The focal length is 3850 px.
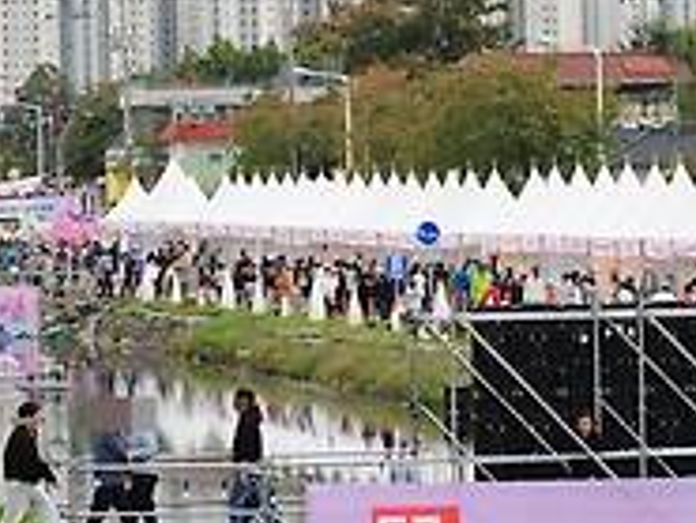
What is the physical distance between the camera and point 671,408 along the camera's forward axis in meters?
35.8

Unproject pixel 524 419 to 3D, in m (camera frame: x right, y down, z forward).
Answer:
(1.64, 1.46, 35.60)

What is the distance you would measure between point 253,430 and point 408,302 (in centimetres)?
4158

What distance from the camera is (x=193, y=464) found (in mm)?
34255

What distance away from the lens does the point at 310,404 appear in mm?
67279

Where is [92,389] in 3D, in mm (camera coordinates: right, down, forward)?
(-4947, 2473, 74345)

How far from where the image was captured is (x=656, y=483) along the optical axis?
33283 mm

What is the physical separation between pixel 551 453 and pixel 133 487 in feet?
12.7

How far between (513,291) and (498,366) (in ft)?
123

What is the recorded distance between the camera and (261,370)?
77287 millimetres

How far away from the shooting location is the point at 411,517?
108 feet

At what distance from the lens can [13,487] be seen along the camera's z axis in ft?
115

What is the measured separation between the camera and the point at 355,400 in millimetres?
67342

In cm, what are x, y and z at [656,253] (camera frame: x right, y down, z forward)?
(564, -14, 7032)

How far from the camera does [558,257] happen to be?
76.8 m

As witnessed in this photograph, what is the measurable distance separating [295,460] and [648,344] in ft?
11.6
